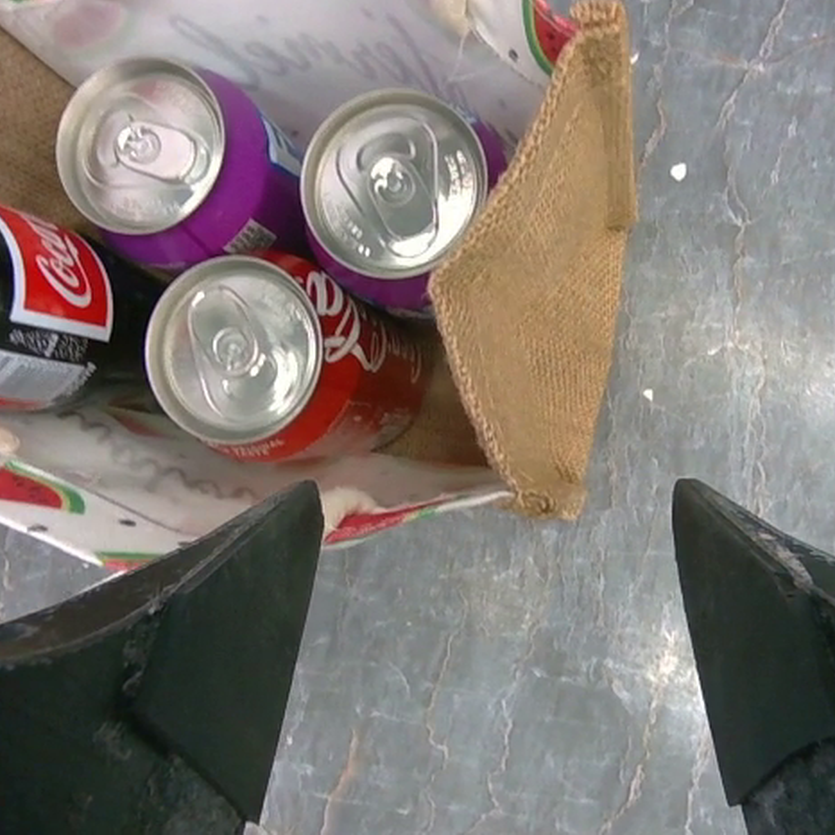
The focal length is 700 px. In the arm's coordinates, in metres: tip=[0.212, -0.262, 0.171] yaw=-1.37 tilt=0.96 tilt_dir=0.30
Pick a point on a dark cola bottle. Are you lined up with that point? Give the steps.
Dark cola bottle: at (8, 298)
Where the gripper would land if lowered vertically: (493, 493)
Error right in the picture ≈ -0.124 m
Error up in the picture ≈ 0.049 m
Picture right, in the arm's axes = (cos(yaw), sin(yaw)) = (cos(-1.37), sin(-1.37)) = (0.199, -0.980)
Picture up, in the arm's axes = (-sin(yaw), cos(yaw)) = (0.980, 0.199)
Move = error right × picture right + error up × picture up = -0.124 × (0.199, -0.980) + 0.049 × (0.980, 0.199) = (0.023, 0.131) m
New position = tip + move = (0.212, -0.262) + (0.023, 0.131) = (0.235, -0.131) m
Length of the move = √(0.023² + 0.131²) = 0.133 m
Lined up (within 0.02 m)? 0.133 ≥ 0.02, so no
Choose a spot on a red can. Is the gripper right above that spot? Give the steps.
Red can: at (242, 353)
Where the gripper would land if lowered vertically: (493, 493)
Error right in the picture ≈ -0.077 m
Error up in the picture ≈ 0.037 m
Picture right, in the arm's axes = (cos(yaw), sin(yaw)) = (cos(-1.37), sin(-1.37)) = (0.199, -0.980)
Picture up, in the arm's axes = (-sin(yaw), cos(yaw)) = (0.980, 0.199)
Move = error right × picture right + error up × picture up = -0.077 × (0.199, -0.980) + 0.037 × (0.980, 0.199) = (0.021, 0.083) m
New position = tip + move = (0.212, -0.262) + (0.021, 0.083) = (0.233, -0.179) m
Length of the move = √(0.021² + 0.083²) = 0.086 m
Lined up (within 0.02 m)? 0.086 ≥ 0.02, so no
